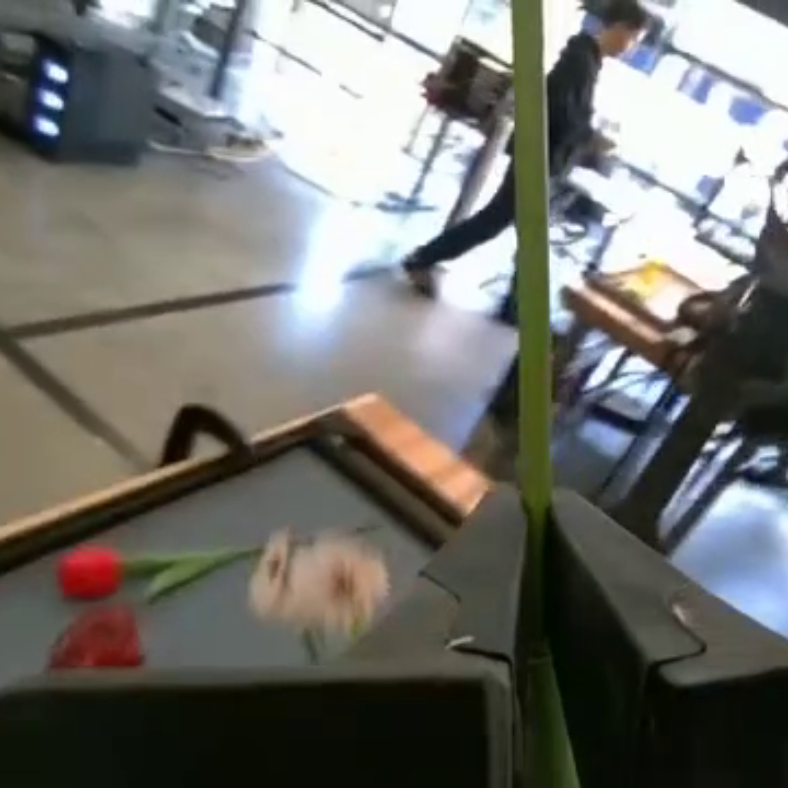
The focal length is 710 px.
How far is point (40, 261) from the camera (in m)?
2.465
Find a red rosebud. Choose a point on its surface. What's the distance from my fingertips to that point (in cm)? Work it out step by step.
Where the fingertips would meet: pixel (534, 524), depth ≈ 11.0 cm
Red rosebud: pixel (90, 574), depth ≈ 56.8 cm
Ahead = object depth − fingertip depth = 56.8 − 11.0 = 45.8 cm
Right of the fingertips ≈ -31.5 cm
Down from the fingertips ≈ 12.1 cm
Straight-line distance = √(ahead² + right² + down²) = √(45.8² + (-31.5)² + 12.1²) = 56.9 cm
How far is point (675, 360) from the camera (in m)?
1.927
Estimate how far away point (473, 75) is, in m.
4.010
